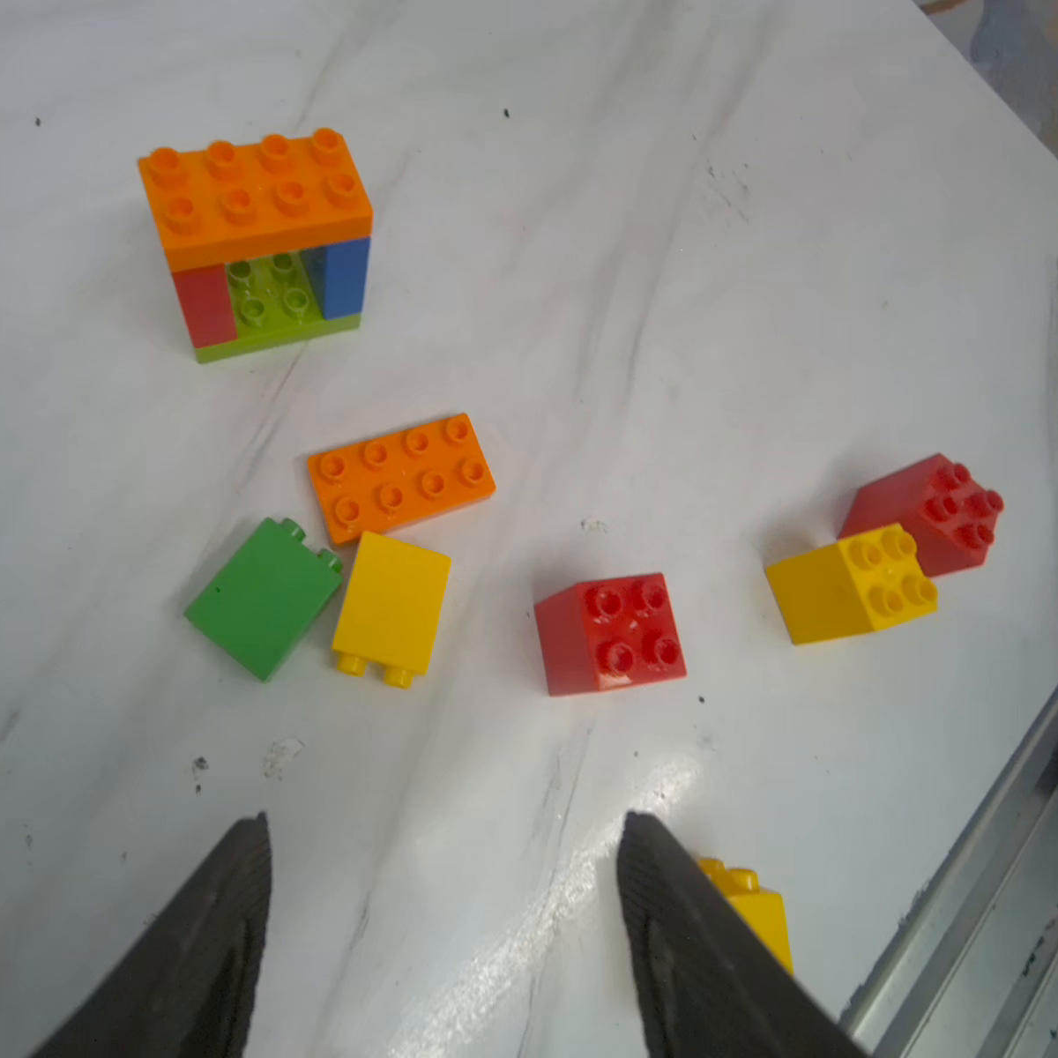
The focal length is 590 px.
> In a y-up frame laid over the photo, is the y component of the offset vector from the orange lego brick at pixel 277,196 toward the green brick at pixel 271,589 positive or negative?
negative
> Rotate this image 180 degrees: would the orange lego brick at pixel 277,196 then appear lower than the green brick at pixel 271,589?
yes
